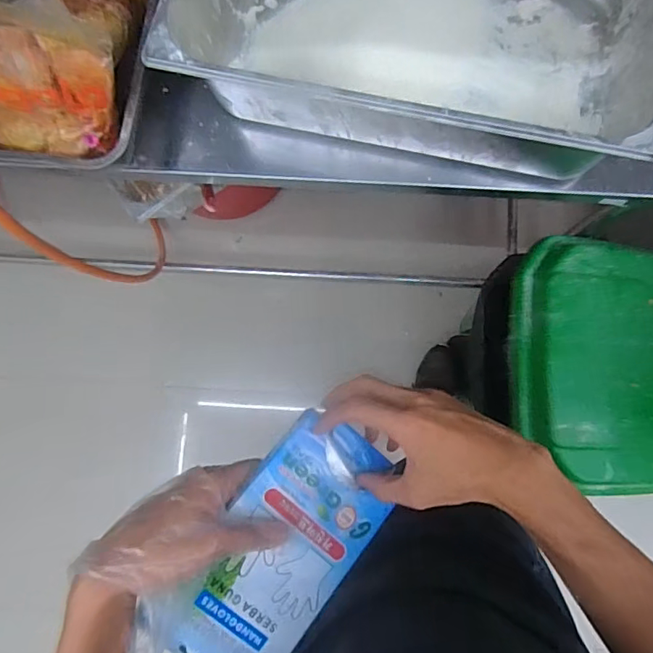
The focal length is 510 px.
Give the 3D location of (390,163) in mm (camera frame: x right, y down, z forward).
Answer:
(86, -219, 658)

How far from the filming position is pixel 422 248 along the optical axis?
1660 millimetres

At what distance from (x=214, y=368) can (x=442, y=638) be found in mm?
2005

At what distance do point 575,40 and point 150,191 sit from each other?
733mm

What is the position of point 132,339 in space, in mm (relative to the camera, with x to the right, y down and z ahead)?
(-848, 50, 2326)

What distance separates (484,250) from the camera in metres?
1.493

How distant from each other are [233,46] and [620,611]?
2.352 feet

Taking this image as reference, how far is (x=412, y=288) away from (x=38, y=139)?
1.148 metres

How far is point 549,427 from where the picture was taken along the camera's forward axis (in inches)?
28.01

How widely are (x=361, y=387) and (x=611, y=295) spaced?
19.82 inches

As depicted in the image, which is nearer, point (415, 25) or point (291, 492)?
point (291, 492)

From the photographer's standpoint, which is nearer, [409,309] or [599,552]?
[599,552]

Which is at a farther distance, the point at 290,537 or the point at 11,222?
the point at 11,222

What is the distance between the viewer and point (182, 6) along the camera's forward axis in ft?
1.777

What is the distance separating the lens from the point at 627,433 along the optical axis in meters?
0.737

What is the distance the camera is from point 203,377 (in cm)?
234.3

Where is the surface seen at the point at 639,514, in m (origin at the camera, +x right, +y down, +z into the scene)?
(0.583, 0.348, 0.923)

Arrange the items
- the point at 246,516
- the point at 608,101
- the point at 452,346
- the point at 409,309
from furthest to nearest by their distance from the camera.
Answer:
1. the point at 409,309
2. the point at 452,346
3. the point at 608,101
4. the point at 246,516

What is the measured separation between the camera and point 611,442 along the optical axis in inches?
28.75

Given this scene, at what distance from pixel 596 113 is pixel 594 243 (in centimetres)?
20.5

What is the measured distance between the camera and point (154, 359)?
2.275 meters

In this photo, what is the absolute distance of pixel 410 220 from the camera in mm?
1693

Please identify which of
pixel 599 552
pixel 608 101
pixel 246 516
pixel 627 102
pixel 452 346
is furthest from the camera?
pixel 452 346
